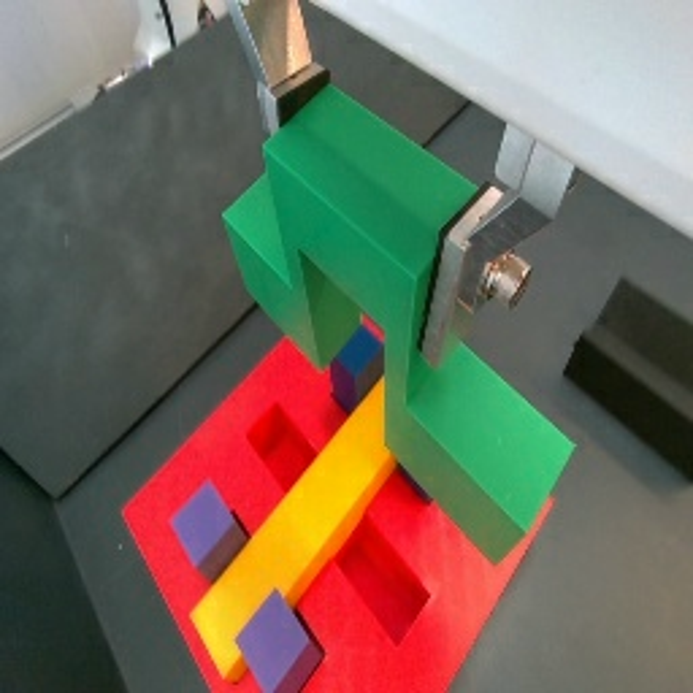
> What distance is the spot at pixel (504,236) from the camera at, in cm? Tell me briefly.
10.1 centimeters.
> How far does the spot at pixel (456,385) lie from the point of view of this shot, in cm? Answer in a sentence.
That's 16.4 centimeters.
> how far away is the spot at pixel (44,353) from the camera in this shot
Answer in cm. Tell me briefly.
38.0 centimeters.
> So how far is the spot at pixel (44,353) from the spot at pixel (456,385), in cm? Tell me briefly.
Roughly 37.9 centimeters in a straight line.
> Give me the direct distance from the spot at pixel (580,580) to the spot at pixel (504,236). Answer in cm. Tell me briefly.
Straight line: 31.0 centimeters.
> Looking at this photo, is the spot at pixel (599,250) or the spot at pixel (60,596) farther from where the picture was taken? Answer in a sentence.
I think the spot at pixel (599,250).
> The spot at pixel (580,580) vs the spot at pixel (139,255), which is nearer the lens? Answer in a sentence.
The spot at pixel (580,580) is in front.
